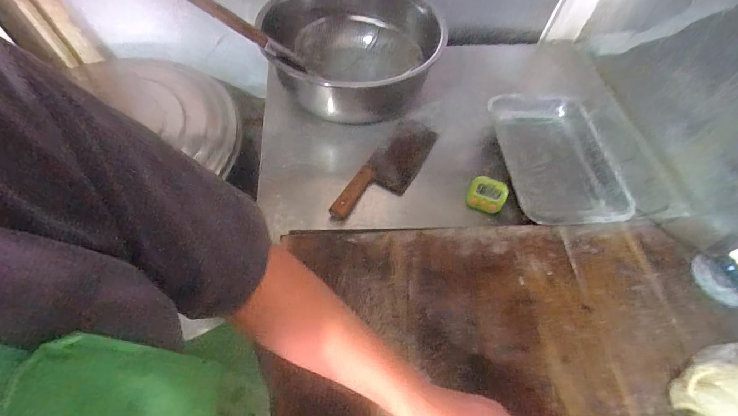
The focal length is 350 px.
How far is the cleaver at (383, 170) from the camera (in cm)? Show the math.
Opposite edges: (422, 123), (338, 222)
Physical size ≈ 24.7 cm
Size in the image = √((422 - 338)² + (222 - 123)²) = 130 px
Depth = focal length × physical size / size in the image = 350 × 24.7 / 130 = 66.5 cm
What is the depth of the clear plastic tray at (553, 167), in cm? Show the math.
Opposite edges: (489, 100), (634, 214)
Physical size ≈ 35.9 cm
Size in the image = √((634 - 489)² + (214 - 100)²) = 184 px
Depth = focal length × physical size / size in the image = 350 × 35.9 / 184 = 68.3 cm
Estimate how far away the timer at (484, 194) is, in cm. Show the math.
Opposite edges: (468, 188), (506, 200)
Physical size ≈ 7.1 cm
Size in the image = √((506 - 468)² + (200 - 188)²) = 40 px
Depth = focal length × physical size / size in the image = 350 × 7.1 / 40 = 62.1 cm
